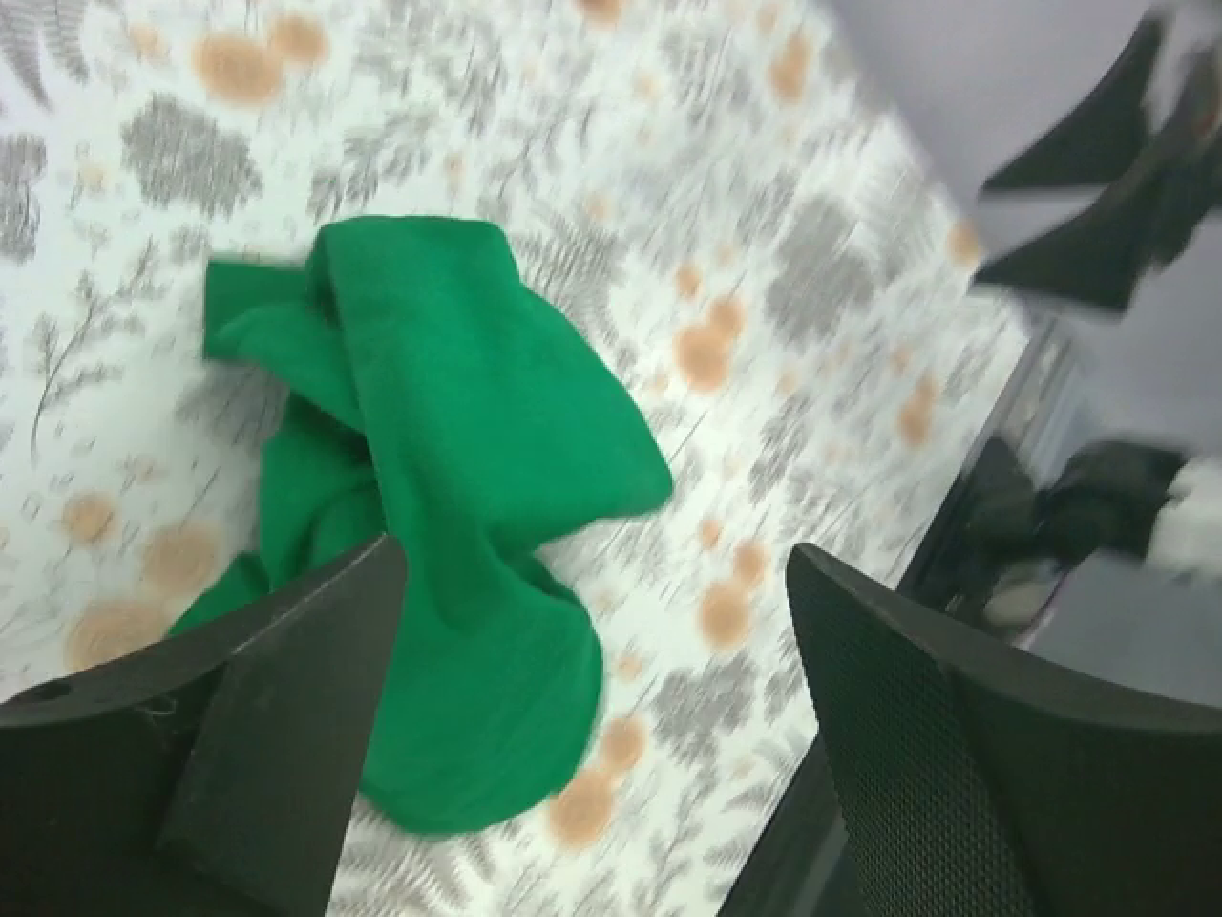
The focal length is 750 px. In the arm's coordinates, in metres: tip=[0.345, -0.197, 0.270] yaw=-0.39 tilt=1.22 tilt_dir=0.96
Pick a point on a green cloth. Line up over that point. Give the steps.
Green cloth: pixel (455, 421)
Spot straight below the gripper: (324, 626)
Gap right in the image ~ 0.019 m
Gap up in the image ~ 0.073 m
Image right, in the arm's axes = (cos(yaw), sin(yaw)) = (cos(-0.39), sin(-0.39)) = (0.925, -0.380)
Image up, in the arm's axes = (-sin(yaw), cos(yaw)) = (0.380, 0.925)
Move = gap right * image right + gap up * image up = 0.019 * (0.925, -0.380) + 0.073 * (0.380, 0.925) = (0.045, 0.060) m
New position = tip + move = (0.345, -0.197) + (0.045, 0.060) = (0.390, -0.137) m
Length of the move = sqrt(0.045**2 + 0.060**2) = 0.075 m
Already lined up (within 0.02 m)? 0.075 >= 0.02, so no
